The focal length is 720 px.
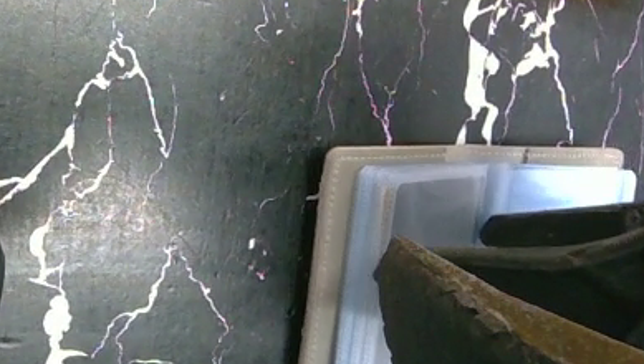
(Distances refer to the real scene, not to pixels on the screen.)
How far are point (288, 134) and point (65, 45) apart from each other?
0.275 ft

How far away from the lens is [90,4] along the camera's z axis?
0.199m

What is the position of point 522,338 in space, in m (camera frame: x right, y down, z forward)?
(0.025, 0.020, 0.096)

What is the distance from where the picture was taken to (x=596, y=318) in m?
0.212

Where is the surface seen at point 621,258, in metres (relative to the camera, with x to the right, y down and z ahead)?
(0.076, 0.020, 0.201)

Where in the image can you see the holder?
(370, 258)

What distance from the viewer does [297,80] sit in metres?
0.246

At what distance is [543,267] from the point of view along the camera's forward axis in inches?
8.53

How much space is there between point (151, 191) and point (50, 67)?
51mm

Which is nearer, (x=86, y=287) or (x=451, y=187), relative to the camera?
(x=86, y=287)

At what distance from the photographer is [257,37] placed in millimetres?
233

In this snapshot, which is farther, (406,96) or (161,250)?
(406,96)

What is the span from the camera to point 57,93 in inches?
7.80

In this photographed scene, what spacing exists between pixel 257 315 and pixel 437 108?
0.105 metres

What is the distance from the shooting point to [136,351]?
23.1 centimetres

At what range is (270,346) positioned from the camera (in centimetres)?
26.3

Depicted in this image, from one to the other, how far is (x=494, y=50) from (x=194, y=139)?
13.4 cm

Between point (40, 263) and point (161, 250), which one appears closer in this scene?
point (40, 263)
